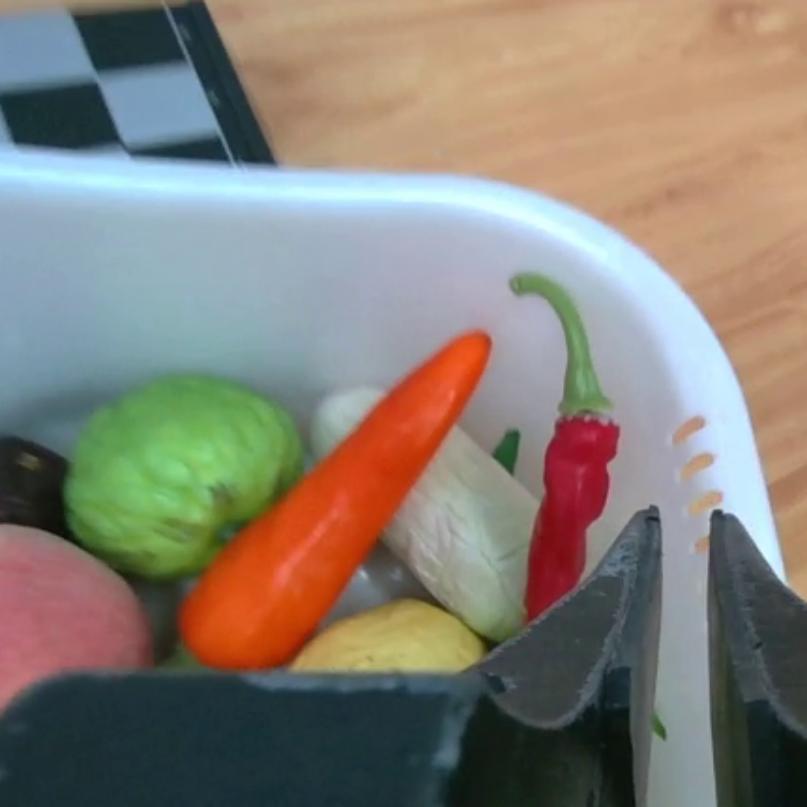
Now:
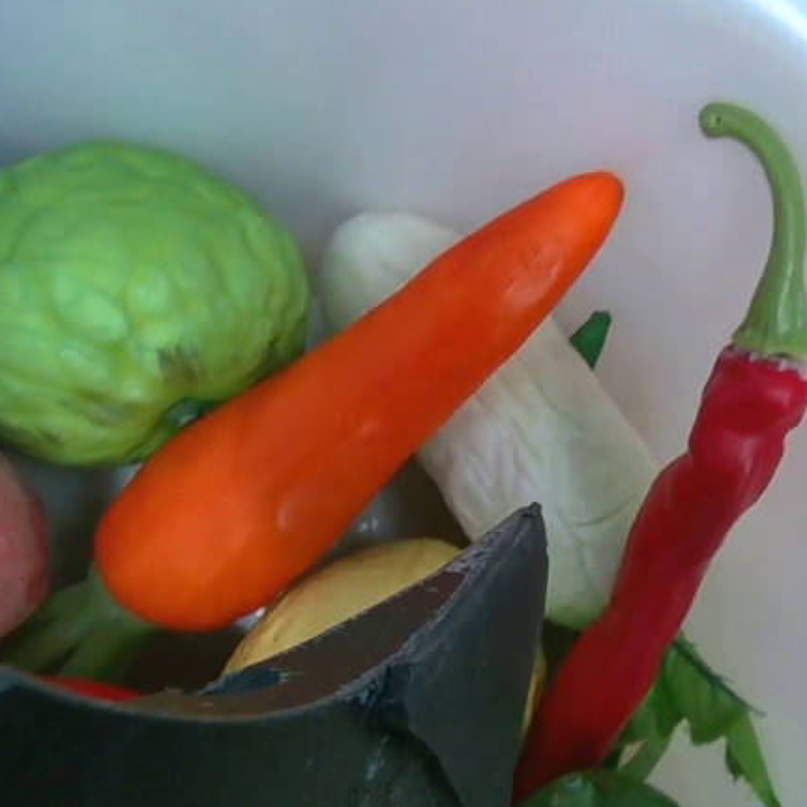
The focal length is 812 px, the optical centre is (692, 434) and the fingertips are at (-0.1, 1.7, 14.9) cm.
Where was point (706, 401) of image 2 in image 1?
[548, 452]
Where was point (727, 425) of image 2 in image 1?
[564, 465]
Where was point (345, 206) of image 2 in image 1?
[321, 388]
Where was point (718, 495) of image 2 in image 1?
[568, 511]
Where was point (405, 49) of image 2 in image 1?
[336, 284]
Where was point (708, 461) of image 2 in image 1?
[557, 491]
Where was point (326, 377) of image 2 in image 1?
[315, 491]
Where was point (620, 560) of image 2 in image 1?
[526, 577]
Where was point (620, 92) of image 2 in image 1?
[465, 281]
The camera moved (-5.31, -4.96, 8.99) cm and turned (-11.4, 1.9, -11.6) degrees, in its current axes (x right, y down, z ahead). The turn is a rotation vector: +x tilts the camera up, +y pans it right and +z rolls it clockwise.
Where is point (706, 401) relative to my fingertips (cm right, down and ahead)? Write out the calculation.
In image 1: (548, 452)
Lens distortion: small
Corrected for the turn = (548, 452) rotated by (11.4, -1.9, 11.6) degrees = (533, 256)
Disparity in x = 533 - 706 = -173 px
Pixels from centre = 533 - 692 = -159 px
Depth = (focal length × move right - pixels from centre × move ahead) / disparity = (812 × (-5.31) - (-159) × 8.99) / (-173) = (-4311.72 - (-1429.41)) / (-173) = -2882.31 / (-173) = 16.7 cm
Right of the camera = (x - centre x) × depth / focal length = (706 - 692) × 16.7 / 812 = 0.3 cm
Down from the camera = (y - centre y) × depth / focal length = (401 - 434) × 16.7 / 812 = -0.7 cm
From the fingertips = (right, down, depth) - fingertips = (0.3, -0.7, 16.7) - (-0.1, 1.7, 14.9) = (0.4, -2.4, 1.8) cm
Between the fingers? no
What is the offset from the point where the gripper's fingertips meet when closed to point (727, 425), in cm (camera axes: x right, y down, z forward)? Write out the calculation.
In image 1: (564, 465)
Lens distortion: small
Corrected for the turn = (564, 465) rotated by (11.4, -1.9, 11.6) degrees = (547, 273)
Disparity in x = 547 - 727 = -180 px
Pixels from centre = 547 - 692 = -145 px
Depth = (focal length × move right - pixels from centre × move ahead) / disparity = (812 × (-5.31) - (-145) × 8.99) / (-180) = (-4311.72 - (-1303.55)) / (-180) = -3008.17 / (-180) = 16.7 cm
Right of the camera = (x - centre x) × depth / focal length = (727 - 692) × 16.7 / 812 = 0.7 cm
Down from the camera = (y - centre y) × depth / focal length = (425 - 434) × 16.7 / 812 = -0.2 cm
From the fingertips = (right, down, depth) - fingertips = (0.7, -0.2, 16.7) - (-0.1, 1.7, 14.9) = (0.8, -1.9, 1.8) cm
Between the fingers? no
